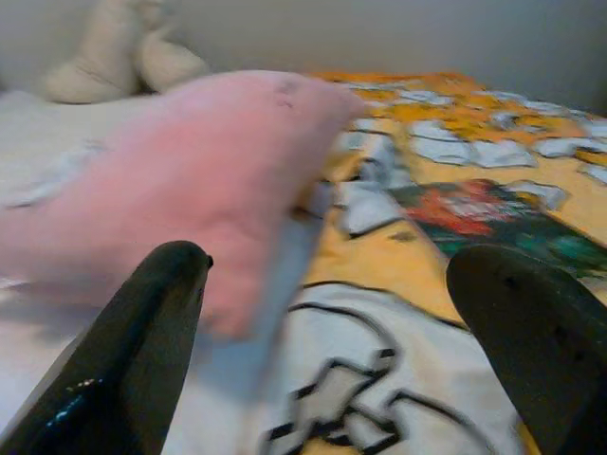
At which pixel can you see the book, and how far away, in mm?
(484, 213), 396 mm

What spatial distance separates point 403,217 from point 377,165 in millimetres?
80

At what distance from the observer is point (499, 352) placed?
86 mm

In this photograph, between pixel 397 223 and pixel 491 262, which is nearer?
pixel 491 262

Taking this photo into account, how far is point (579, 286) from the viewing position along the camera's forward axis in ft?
0.237

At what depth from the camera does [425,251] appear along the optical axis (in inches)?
13.61

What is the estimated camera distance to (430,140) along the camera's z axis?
70.3 centimetres

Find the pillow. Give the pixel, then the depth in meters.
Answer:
[191, 181], 0.261 meters

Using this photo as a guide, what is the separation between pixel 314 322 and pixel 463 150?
19.58 inches

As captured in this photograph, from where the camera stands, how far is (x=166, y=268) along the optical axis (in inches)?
3.20

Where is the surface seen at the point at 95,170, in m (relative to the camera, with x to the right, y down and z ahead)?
(-0.151, -0.040, 0.282)

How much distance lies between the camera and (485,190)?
1.460ft

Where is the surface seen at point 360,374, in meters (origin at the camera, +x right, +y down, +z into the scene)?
(0.038, 0.099, 0.255)

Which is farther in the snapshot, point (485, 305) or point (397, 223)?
point (397, 223)

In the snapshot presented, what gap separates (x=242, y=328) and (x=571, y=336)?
174 millimetres

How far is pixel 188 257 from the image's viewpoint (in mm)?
91

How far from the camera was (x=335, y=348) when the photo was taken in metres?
0.269

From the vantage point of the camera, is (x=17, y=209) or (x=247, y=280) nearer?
(x=247, y=280)

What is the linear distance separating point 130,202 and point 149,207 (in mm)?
14
